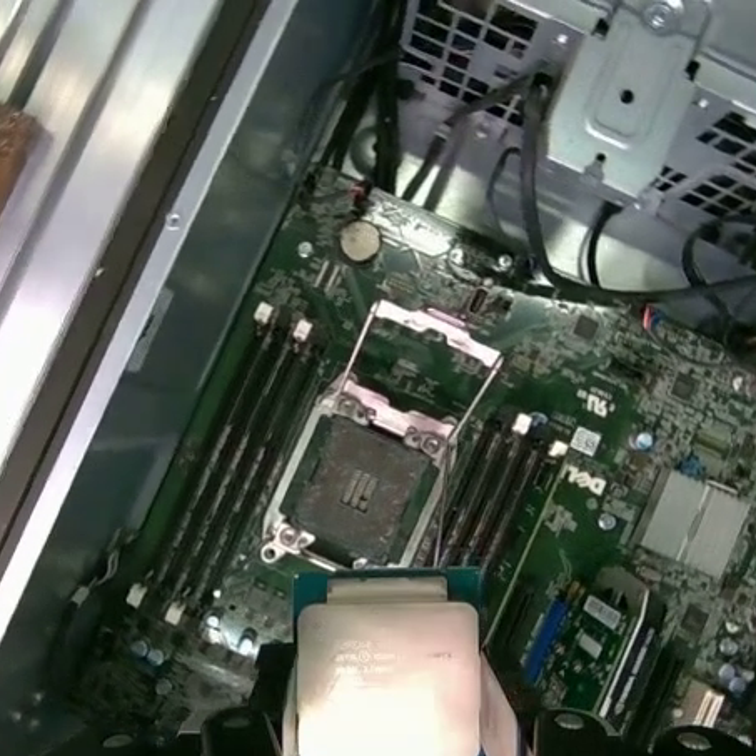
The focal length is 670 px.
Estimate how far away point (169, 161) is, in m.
0.183
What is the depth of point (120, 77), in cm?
35.9
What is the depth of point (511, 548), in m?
0.329
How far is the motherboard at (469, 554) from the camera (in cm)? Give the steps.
Actual span: about 30.8 cm
Edge pixels: (187, 432), (755, 678)
Span in the image = sqrt((755 - 187)^2 + (678 - 432)^2) = 619 px
Depth = focal length * actual span / span in the image = 670 * 30.8 / 619 = 33.3 cm
